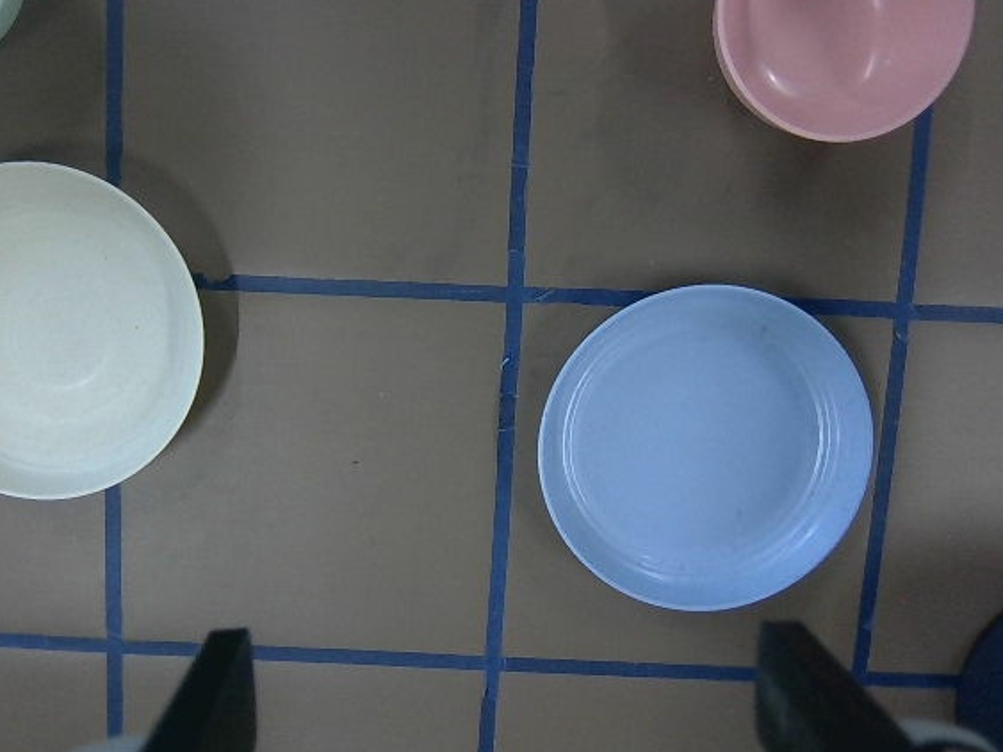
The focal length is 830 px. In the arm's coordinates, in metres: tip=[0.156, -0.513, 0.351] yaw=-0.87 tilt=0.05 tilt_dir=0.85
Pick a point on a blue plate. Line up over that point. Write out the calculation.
Blue plate: pixel (706, 442)
Where the gripper would land: (464, 403)
Error right in the picture: about 0.150 m
Error up in the picture: about -0.028 m
Picture right, in the arm's axes = (cos(yaw), sin(yaw)) = (cos(-0.87), sin(-0.87)) = (0.645, -0.764)
Picture up, in the arm's axes = (-sin(yaw), cos(yaw)) = (0.764, 0.645)
Move = error right * picture right + error up * picture up = 0.150 * (0.645, -0.764) + (-0.028) * (0.764, 0.645) = (0.075, -0.133) m
New position = tip + move = (0.156, -0.513) + (0.075, -0.133) = (0.231, -0.646) m
Distance to move = sqrt(0.075^2 + (-0.133)^2) = 0.153 m
Lined up before the move (within 0.02 m)? 0.153 >= 0.02, so no
